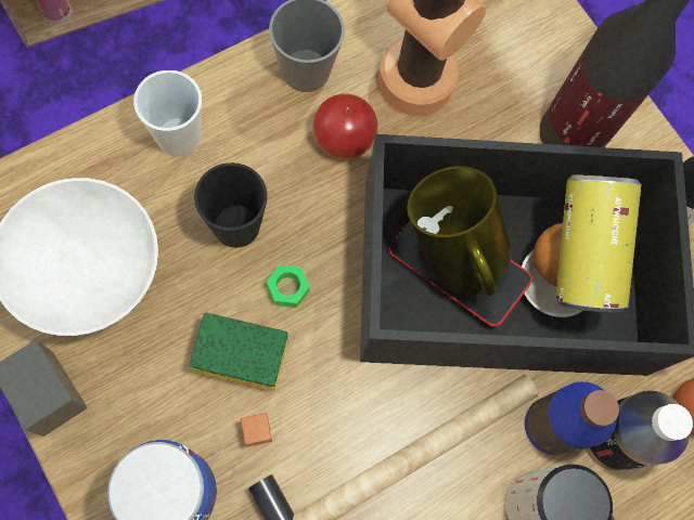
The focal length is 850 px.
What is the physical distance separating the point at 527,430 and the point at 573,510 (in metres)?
0.138

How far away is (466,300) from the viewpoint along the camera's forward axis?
0.874m

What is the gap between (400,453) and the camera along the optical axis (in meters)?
0.828

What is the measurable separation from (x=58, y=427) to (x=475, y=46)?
61.8 cm

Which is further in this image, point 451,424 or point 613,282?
point 451,424

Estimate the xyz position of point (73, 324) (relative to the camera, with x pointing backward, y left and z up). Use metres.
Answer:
(-0.845, 0.271, -0.064)

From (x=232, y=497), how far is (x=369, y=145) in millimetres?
385

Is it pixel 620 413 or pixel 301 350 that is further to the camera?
pixel 301 350

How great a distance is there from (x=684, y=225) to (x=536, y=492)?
0.291m

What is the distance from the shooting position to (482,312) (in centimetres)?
87.0

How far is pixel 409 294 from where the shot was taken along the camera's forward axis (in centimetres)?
89.4

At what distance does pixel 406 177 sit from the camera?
2.934 ft

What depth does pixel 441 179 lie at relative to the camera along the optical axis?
0.827m

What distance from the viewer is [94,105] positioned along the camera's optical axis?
5.890 ft

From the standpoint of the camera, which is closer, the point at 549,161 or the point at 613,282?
the point at 613,282

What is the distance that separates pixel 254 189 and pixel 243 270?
91mm

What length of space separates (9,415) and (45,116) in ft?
2.034

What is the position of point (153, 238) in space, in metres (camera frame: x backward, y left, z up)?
(-0.841, 0.191, 0.021)

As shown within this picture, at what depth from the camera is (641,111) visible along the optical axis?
977 millimetres

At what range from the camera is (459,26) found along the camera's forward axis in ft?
2.619

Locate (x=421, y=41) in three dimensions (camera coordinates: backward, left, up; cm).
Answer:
(-83.2, -7.3, 21.3)
